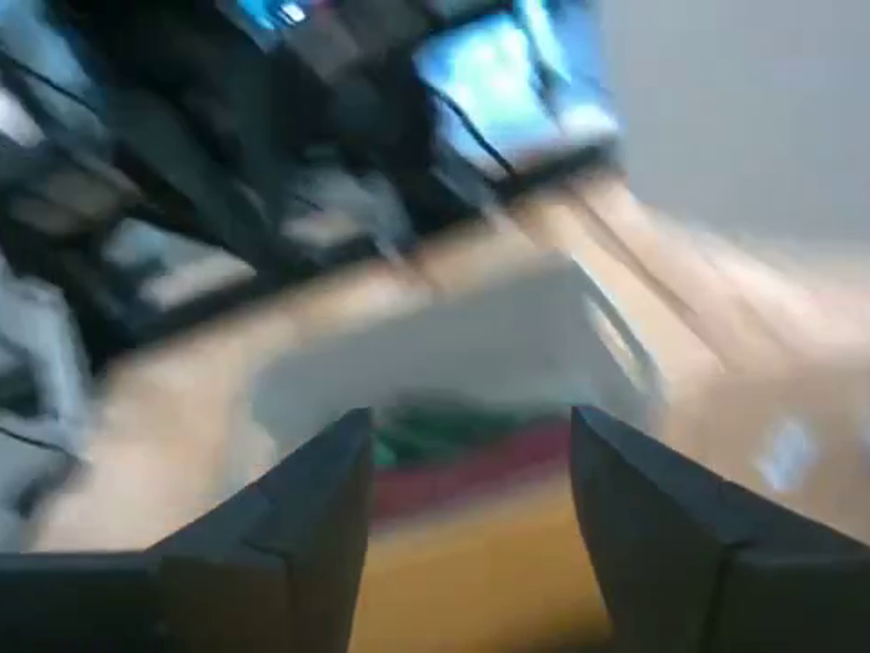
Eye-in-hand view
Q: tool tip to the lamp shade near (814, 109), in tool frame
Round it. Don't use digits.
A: Two inches to the right, then two inches up, then zero inches forward.
